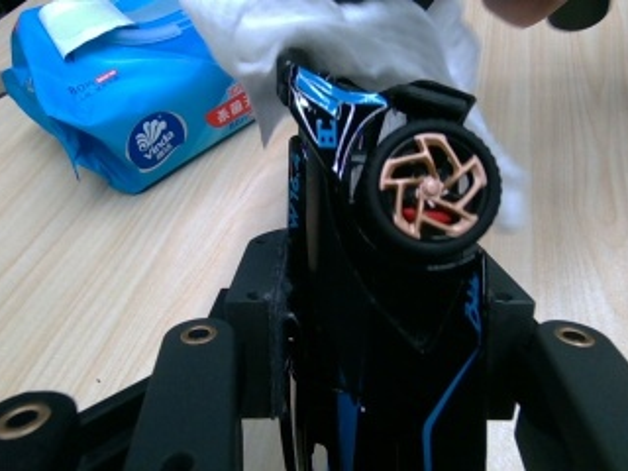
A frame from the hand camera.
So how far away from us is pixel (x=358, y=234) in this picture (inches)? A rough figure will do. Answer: 3 in
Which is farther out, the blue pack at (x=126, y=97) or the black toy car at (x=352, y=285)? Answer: the blue pack
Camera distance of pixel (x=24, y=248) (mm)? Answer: 238 mm
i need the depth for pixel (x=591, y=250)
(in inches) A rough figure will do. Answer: 8 in
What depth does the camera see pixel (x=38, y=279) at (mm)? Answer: 224 mm
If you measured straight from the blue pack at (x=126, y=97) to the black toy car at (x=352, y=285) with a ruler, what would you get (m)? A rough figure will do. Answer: 0.19 m
